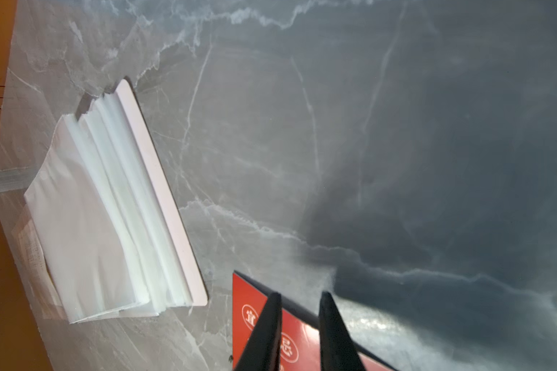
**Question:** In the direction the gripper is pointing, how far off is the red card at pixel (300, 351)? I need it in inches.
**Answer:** 0.2

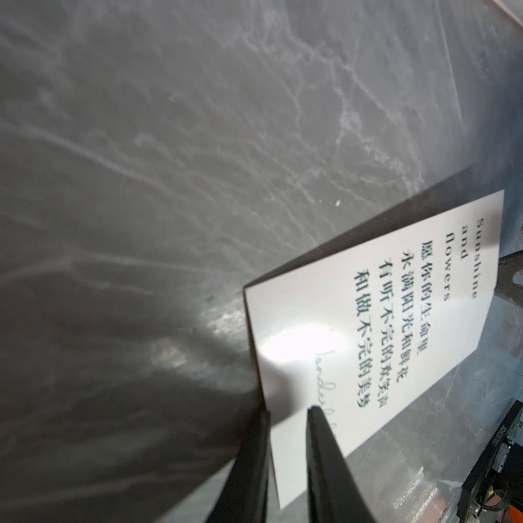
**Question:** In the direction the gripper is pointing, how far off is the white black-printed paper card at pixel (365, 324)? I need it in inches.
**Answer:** 1.2

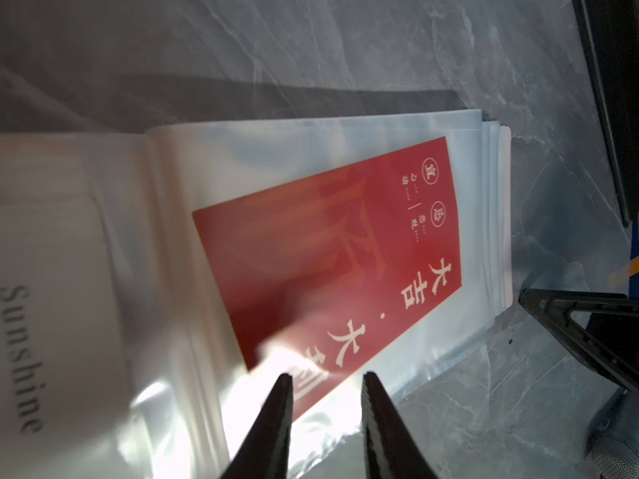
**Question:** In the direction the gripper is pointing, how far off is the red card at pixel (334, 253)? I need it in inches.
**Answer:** 1.7

